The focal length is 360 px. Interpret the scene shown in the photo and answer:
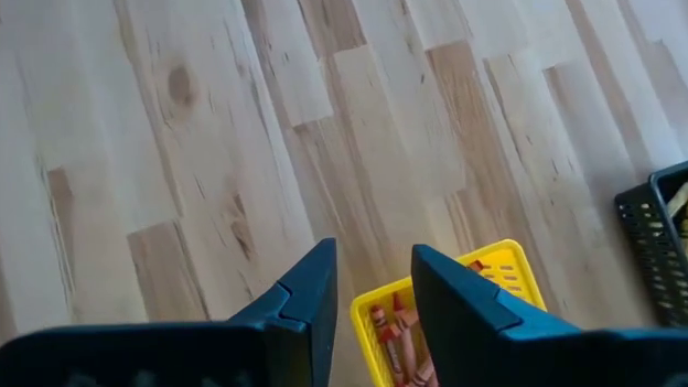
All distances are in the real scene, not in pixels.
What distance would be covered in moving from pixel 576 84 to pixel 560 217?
114 mm

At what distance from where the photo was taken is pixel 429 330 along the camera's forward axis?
89mm

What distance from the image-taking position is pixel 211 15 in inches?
11.46

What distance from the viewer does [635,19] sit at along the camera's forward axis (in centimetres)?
30.5

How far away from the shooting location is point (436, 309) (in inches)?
3.32

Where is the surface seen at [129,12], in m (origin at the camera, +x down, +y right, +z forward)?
(-0.145, -0.173, 0.289)

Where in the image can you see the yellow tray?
(492, 273)

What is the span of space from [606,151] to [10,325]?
0.472 m

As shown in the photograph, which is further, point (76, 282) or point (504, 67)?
point (504, 67)

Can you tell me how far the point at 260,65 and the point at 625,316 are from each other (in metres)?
0.349

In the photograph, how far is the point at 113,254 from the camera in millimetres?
264

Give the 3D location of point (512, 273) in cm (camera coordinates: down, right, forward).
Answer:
(5.2, 10.8, 22.6)

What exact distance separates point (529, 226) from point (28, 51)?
416 mm

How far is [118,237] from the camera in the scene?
26.6cm

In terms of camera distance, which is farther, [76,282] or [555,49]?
[555,49]

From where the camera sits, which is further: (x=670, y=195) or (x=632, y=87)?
(x=632, y=87)

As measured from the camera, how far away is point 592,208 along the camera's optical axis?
0.282m

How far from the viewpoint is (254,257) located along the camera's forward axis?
26.8cm
